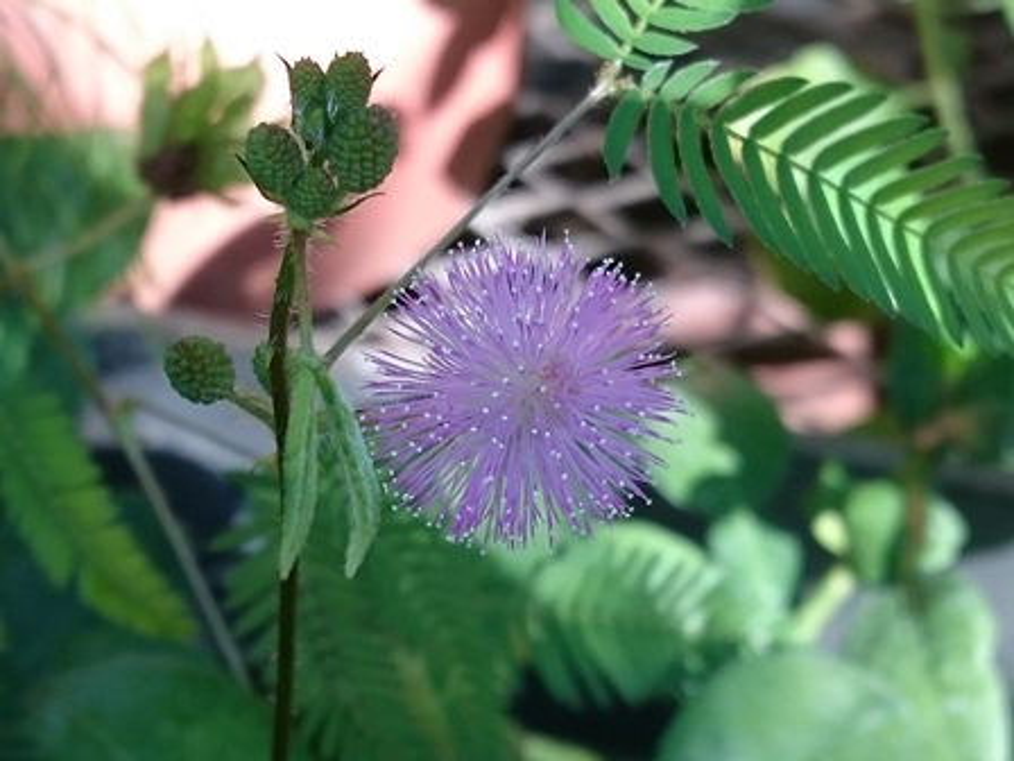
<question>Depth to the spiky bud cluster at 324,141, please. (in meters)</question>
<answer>Depth: 0.127 meters.</answer>
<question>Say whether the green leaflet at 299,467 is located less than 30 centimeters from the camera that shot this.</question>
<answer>yep</answer>
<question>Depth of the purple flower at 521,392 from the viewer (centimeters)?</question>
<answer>Looks like 14.1 centimeters.</answer>
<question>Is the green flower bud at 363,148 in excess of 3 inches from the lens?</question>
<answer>yep</answer>
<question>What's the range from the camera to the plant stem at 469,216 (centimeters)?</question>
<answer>Approximately 14.2 centimeters.</answer>
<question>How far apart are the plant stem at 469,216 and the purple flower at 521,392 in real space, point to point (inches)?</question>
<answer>Just about 0.4 inches.</answer>
